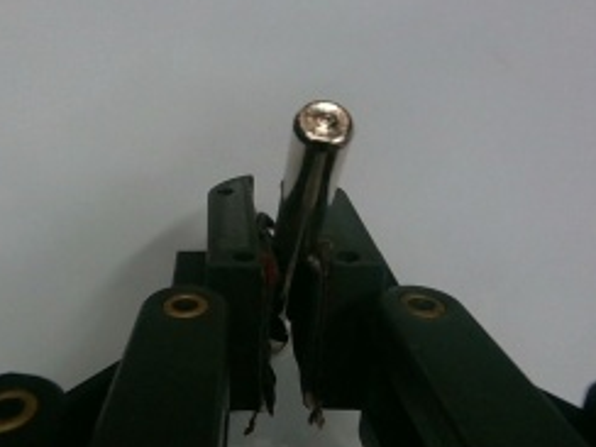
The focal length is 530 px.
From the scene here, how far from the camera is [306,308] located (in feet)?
0.282

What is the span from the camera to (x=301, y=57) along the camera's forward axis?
151 mm

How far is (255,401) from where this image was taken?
0.080 metres

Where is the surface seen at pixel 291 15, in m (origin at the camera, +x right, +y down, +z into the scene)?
(-0.002, -0.063, 0.158)

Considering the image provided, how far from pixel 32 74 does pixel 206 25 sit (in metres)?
0.052

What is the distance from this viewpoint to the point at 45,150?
126 millimetres

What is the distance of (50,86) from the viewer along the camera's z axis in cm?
13.6

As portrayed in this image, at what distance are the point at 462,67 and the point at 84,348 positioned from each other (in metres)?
0.125

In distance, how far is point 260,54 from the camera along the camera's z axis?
0.150 m

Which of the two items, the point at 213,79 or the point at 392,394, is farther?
the point at 213,79

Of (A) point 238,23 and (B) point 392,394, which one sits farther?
(A) point 238,23

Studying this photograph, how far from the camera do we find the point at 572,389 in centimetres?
11.7

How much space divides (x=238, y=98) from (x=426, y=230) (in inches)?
2.32

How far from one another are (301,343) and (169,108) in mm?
78

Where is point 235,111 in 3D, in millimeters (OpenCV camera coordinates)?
(-17, -30, 139)

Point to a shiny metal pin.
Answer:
(316, 169)

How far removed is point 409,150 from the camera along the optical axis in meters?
0.140

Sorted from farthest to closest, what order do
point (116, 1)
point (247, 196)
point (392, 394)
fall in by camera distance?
point (116, 1) > point (247, 196) > point (392, 394)
